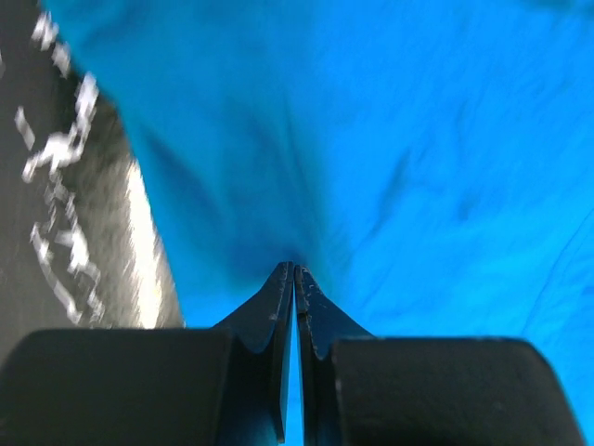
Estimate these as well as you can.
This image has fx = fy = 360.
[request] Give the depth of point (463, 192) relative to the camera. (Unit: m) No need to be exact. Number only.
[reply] 0.15
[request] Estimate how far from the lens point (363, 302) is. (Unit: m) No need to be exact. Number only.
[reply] 0.16
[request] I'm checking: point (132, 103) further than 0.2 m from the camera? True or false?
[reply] False
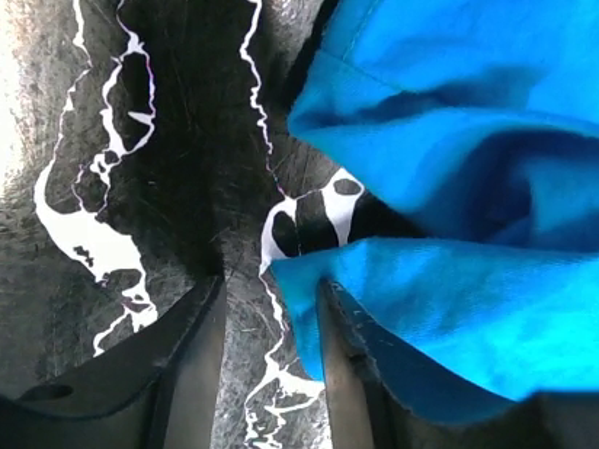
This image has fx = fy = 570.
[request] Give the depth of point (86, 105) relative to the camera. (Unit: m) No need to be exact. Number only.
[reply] 0.12
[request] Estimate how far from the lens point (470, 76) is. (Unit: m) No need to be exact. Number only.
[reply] 0.12
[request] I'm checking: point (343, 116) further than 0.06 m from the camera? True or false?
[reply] True
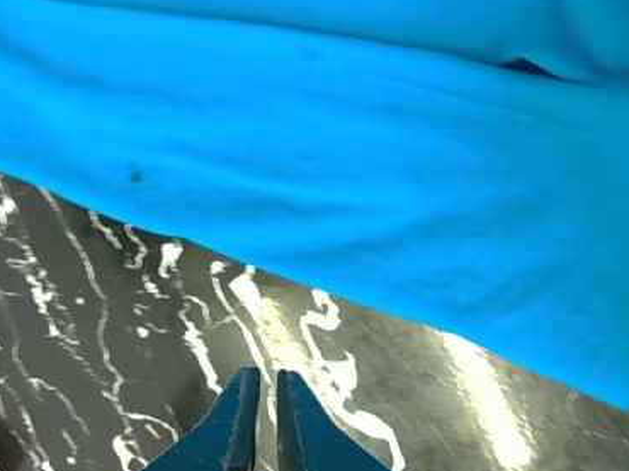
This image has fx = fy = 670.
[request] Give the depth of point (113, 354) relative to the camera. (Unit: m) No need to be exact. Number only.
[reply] 0.38
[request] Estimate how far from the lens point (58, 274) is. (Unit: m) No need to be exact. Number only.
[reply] 0.39
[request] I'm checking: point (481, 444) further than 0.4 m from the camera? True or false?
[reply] False
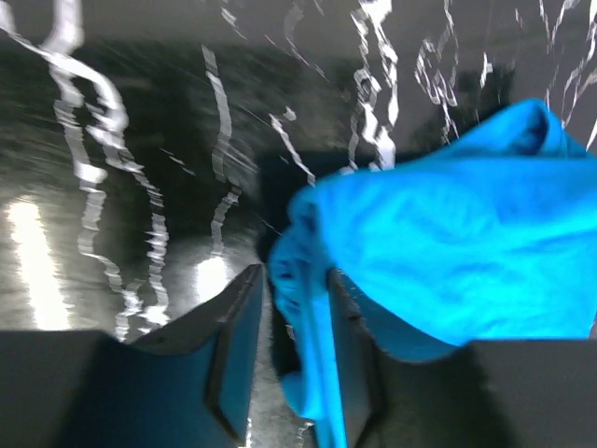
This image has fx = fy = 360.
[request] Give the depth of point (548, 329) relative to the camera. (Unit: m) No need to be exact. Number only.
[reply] 0.26
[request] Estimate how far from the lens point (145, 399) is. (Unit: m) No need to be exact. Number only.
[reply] 0.04
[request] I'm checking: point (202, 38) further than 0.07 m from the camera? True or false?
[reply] True
